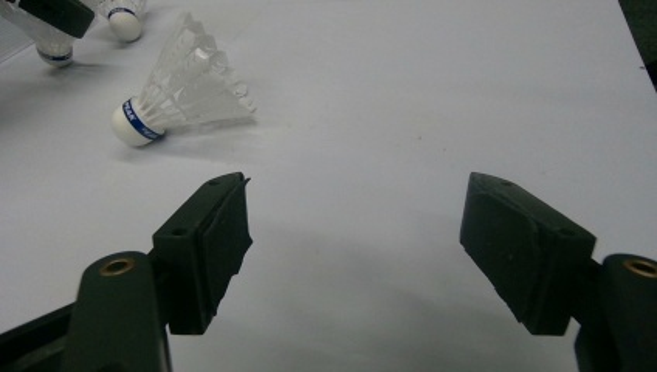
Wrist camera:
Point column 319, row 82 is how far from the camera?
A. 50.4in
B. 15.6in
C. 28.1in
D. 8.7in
D
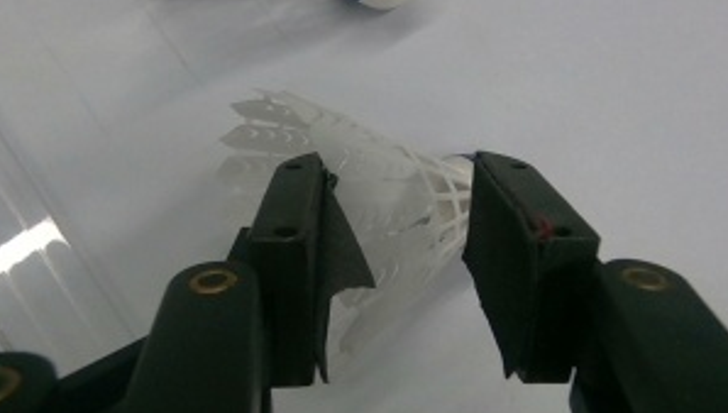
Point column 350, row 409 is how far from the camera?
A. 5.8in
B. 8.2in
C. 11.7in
A
